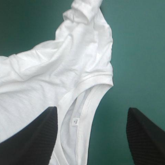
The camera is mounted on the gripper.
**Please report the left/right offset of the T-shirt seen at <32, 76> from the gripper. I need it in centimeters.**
Lining my fingers up with the T-shirt seen at <32, 76> takes a sideways move of 12.1 cm to the left.

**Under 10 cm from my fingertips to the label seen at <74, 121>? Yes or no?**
No

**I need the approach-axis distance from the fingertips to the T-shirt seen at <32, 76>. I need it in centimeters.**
Depth-wise, along the approach, the T-shirt seen at <32, 76> lies in front of the fingers by 22.5 cm.

